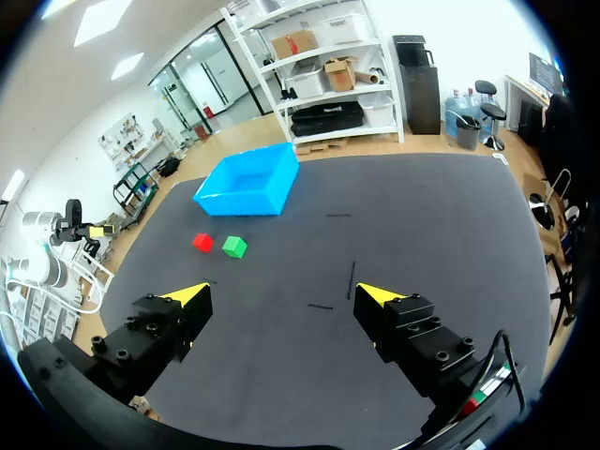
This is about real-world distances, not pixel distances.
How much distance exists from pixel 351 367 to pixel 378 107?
177.7 centimetres

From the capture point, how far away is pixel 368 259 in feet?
0.89

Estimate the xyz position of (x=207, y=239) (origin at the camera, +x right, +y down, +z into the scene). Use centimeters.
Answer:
(-18.1, 4.6, 41.2)

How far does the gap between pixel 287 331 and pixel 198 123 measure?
4714 mm

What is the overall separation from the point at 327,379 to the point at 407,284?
161 millimetres

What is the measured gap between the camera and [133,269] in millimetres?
497

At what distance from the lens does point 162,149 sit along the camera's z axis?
3810 millimetres

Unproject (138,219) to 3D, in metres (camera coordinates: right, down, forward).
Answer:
(-2.682, 0.022, 2.779)

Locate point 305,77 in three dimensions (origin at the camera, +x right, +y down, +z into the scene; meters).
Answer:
(0.126, -1.142, 1.307)

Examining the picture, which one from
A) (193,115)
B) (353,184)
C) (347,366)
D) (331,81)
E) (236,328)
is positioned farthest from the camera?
(193,115)

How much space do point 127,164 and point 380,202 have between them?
4890 mm

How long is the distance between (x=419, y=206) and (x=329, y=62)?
1562mm

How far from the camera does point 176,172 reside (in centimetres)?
331.3

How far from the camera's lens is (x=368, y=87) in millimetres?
1244

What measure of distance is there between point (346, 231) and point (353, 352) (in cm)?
19.2

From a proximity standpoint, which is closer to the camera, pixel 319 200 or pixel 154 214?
pixel 319 200

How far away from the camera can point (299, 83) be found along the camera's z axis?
1378mm

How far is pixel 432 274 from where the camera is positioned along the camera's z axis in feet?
0.70

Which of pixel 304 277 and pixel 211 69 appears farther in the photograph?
pixel 211 69

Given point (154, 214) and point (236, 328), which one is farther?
point (154, 214)

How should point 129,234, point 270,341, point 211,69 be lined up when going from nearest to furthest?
1. point 270,341
2. point 129,234
3. point 211,69

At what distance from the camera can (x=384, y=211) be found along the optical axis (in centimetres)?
31.4

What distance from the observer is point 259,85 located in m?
3.13
